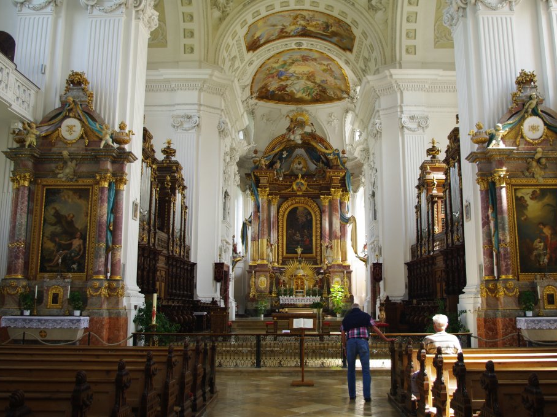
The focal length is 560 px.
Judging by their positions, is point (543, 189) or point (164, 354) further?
point (543, 189)

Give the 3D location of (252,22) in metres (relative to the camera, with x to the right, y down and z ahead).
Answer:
(-1.05, -7.41, 22.12)

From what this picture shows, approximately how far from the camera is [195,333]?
1019 cm

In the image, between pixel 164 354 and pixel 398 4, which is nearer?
pixel 164 354

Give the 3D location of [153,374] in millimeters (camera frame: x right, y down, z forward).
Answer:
(-1186, 1588, 5313)

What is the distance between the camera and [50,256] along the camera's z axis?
10.3m

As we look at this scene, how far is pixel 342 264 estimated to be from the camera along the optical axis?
2810 centimetres

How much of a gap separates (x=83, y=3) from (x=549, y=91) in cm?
970

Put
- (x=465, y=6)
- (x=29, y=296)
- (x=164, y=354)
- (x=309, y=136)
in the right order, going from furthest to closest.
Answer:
1. (x=309, y=136)
2. (x=465, y=6)
3. (x=29, y=296)
4. (x=164, y=354)

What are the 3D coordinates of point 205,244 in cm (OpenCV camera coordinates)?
(-251, 124, 1916)

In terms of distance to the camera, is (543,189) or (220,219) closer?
(543,189)

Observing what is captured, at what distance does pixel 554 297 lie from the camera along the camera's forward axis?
32.2 feet

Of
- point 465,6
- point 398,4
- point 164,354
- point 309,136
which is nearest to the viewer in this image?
point 164,354

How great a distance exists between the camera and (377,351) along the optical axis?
505 inches

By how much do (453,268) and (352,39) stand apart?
41.6 feet

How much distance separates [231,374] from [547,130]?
296 inches

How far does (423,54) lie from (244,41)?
7.54 m

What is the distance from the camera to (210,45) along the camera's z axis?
20.2 metres

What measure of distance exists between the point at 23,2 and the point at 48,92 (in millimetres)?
2006

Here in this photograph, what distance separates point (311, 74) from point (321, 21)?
4953 mm

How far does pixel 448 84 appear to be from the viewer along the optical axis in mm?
19310

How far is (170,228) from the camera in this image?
15.9 meters

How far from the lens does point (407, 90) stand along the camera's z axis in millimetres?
19291
